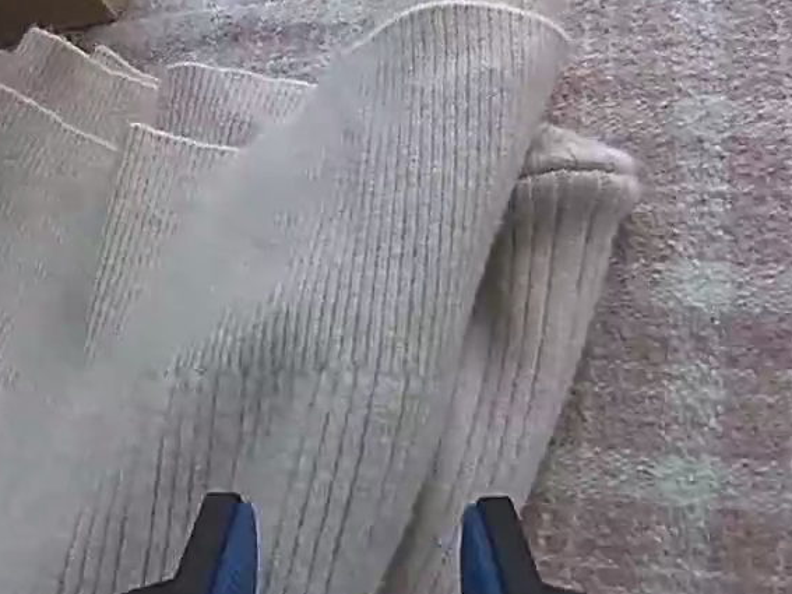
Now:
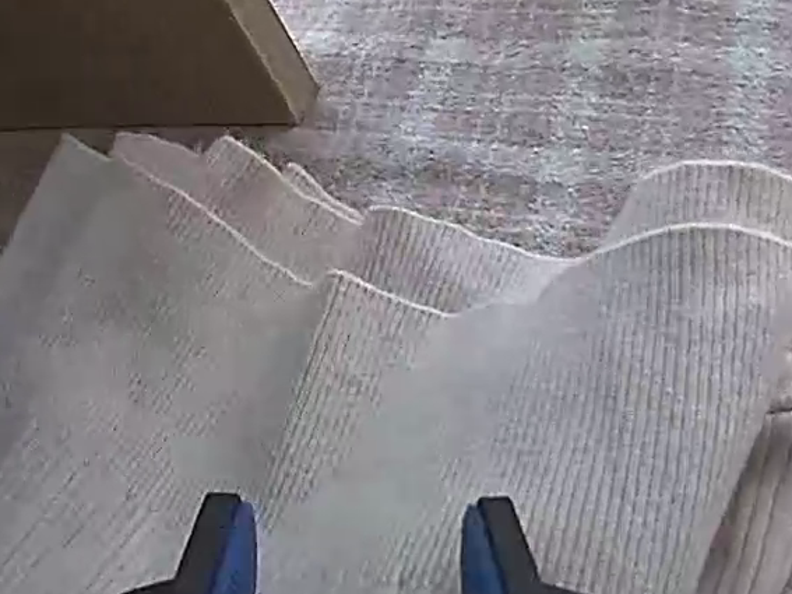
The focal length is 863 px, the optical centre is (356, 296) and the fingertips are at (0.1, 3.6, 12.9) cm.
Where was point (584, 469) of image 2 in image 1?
[336, 243]
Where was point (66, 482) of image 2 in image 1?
out of view
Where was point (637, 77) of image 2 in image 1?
out of view
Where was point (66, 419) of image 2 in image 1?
out of view
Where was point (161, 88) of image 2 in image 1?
out of view
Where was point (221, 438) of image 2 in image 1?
[47, 297]
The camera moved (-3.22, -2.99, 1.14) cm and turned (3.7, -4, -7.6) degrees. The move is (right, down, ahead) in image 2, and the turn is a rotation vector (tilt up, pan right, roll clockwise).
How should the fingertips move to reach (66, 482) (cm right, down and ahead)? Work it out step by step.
In image 1: out of view, so can't triangulate
Depth ~ 22.1 cm
Right of the camera ~ -7.9 cm
Down from the camera ~ 5.1 cm
From the fingertips = (right, down, depth) - fingertips = (-7.9, 5.1, 22.1) - (0.1, 3.6, 12.9) = (-8.0, 1.5, 9.2) cm
Is that point where the fingertips would close? no
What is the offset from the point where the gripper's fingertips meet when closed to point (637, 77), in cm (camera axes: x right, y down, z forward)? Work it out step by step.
In image 1: out of view, so can't triangulate
Depth ~ 23.2 cm
Right of the camera ~ 8.0 cm
Down from the camera ~ -6.3 cm
From the fingertips = (right, down, depth) - fingertips = (8.0, -6.3, 23.2) - (0.1, 3.6, 12.9) = (7.9, -9.9, 10.3) cm
Is that point where the fingertips would close? no
